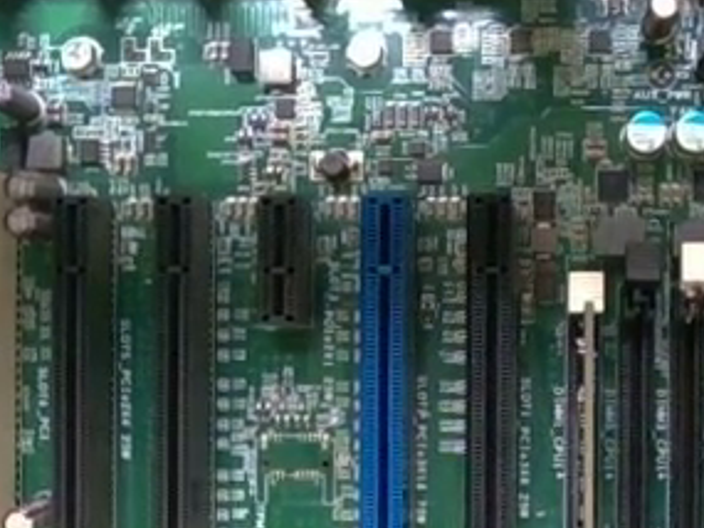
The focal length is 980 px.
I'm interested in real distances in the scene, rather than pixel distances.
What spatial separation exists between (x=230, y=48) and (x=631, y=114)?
0.268 ft

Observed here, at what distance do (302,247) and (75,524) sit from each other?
0.231ft

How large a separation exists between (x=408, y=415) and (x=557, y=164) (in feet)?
0.191

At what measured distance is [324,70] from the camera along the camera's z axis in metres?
0.204

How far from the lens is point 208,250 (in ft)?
0.667

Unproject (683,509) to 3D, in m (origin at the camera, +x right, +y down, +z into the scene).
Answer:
(0.064, 0.048, 0.181)

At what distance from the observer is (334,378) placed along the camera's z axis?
0.651 ft

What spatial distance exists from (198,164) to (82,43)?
3.4cm

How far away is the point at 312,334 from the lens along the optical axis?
200 millimetres

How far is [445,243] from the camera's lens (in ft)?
0.643

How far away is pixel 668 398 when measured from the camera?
0.183 metres

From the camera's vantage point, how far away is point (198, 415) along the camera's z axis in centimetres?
19.7

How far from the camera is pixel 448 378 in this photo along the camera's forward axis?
194mm

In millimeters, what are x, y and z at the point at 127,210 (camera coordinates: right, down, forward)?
(-45, -10, 209)

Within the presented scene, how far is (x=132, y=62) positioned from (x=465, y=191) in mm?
73

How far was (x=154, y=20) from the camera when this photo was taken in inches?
8.32

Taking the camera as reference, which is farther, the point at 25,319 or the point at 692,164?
the point at 25,319

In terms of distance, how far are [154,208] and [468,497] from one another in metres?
0.082

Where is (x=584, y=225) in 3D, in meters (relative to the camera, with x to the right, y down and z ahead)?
(0.046, -0.008, 0.190)

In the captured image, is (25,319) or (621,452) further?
(25,319)

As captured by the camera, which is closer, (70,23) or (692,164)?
(692,164)
